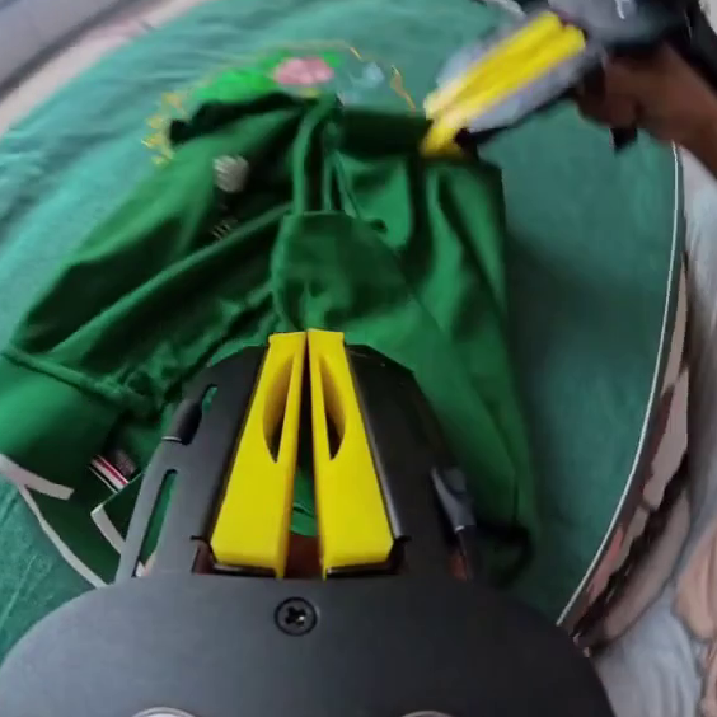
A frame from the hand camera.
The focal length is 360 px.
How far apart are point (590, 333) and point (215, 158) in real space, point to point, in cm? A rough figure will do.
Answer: 30 cm
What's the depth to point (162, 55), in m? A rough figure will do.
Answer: 0.33 m
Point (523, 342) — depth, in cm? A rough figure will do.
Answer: 22 cm
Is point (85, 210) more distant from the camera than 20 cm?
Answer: yes
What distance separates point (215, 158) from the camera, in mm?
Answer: 224 mm
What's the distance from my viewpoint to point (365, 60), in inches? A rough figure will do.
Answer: 13 in
